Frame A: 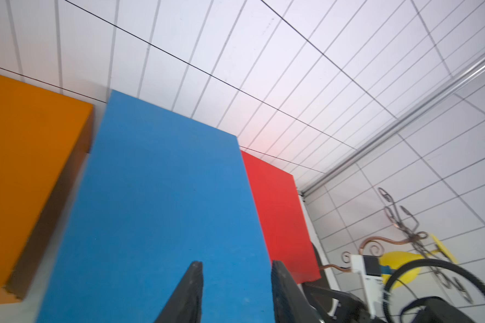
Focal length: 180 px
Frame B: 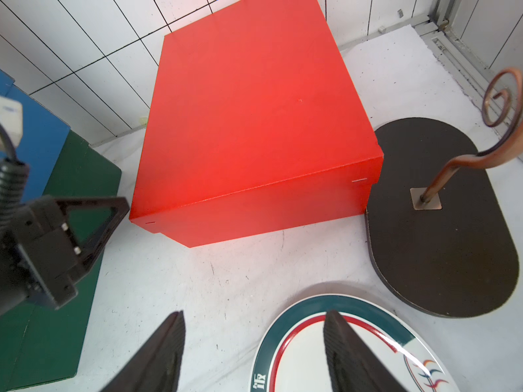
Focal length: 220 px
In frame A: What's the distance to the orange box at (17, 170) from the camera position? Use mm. 271 millimetres
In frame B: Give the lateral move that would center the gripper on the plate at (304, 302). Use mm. 54 millimetres right
